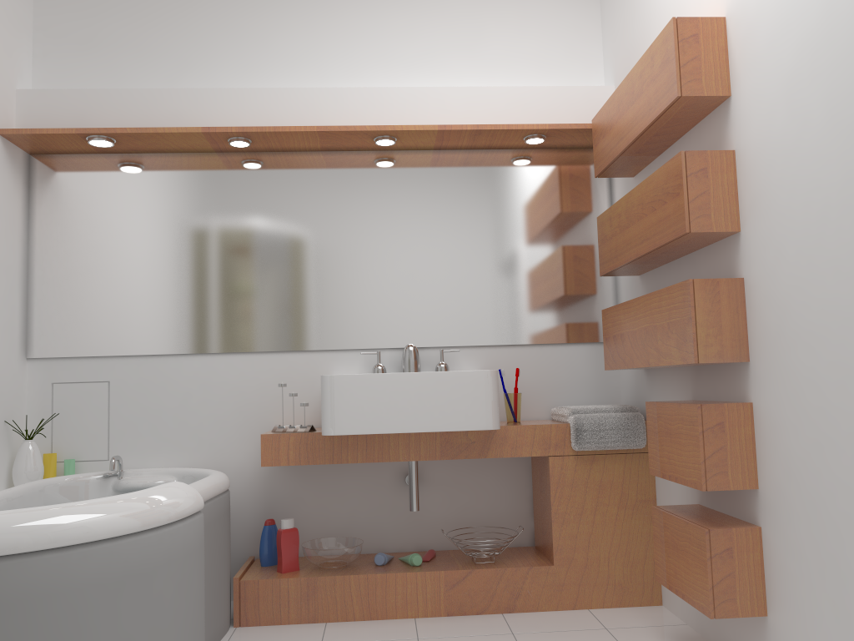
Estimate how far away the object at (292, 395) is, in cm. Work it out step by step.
Edge pixels: (283, 383), (283, 432)
Physical size: about 19.7 cm
Size in pixels = 432 - 383 = 49 px
Focal length: about 740 px
Distance = focal length * physical size / size in pixels = 740 * 19.7 / 49 = 297.5 cm
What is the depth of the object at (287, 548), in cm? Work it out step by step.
Edge pixels: (288, 518), (287, 572)
Physical size: about 21.1 cm
Size in pixels = sqrt((288 - 287)^2 + (572 - 518)^2) = 54 px
Distance = focal length * physical size / size in pixels = 740 * 21.1 / 54 = 289.1 cm
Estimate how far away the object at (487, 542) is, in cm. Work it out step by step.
Edge pixels: (442, 532), (521, 532)
Physical size: about 32.1 cm
Size in pixels = 521 - 442 = 79 px
Distance = focal length * physical size / size in pixels = 740 * 32.1 / 79 = 300.7 cm
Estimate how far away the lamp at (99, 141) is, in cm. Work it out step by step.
Edge pixels: (86, 139), (115, 142)
Physical size: about 12.4 cm
Size in pixels = sqrt((115 - 86)^2 + (142 - 139)^2) = 29 px
Distance = focal length * physical size / size in pixels = 740 * 12.4 / 29 = 316.4 cm
